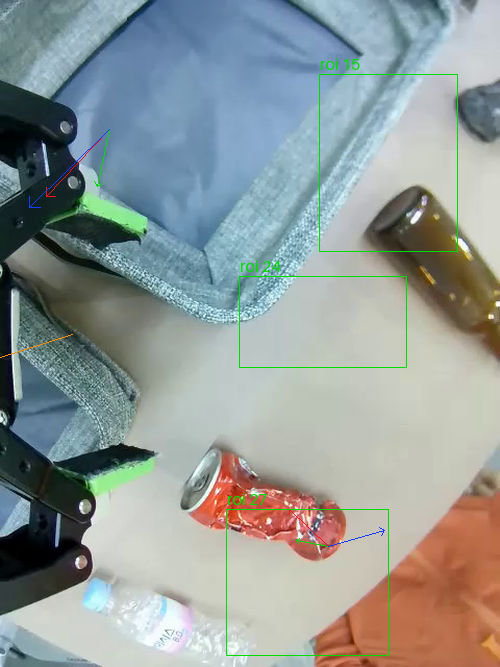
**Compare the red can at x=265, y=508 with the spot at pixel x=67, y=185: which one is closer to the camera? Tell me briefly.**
The spot at pixel x=67, y=185 is closer to the camera.

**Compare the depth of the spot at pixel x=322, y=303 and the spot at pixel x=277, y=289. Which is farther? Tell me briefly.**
The spot at pixel x=322, y=303 is deeper.

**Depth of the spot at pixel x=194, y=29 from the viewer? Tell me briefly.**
21.9 centimetres from the camera.

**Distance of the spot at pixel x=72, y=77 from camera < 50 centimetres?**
Yes

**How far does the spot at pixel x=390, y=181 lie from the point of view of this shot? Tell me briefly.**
I'd say 26.5 centimetres.

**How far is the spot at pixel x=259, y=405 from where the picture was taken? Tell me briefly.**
Around 27.5 centimetres.

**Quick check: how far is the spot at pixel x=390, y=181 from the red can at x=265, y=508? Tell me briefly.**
Roughly 26.4 centimetres.

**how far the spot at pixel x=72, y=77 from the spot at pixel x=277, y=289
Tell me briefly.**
I'd say 22.2 centimetres.

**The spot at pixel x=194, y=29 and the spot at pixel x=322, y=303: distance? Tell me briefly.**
23.4 centimetres or so.

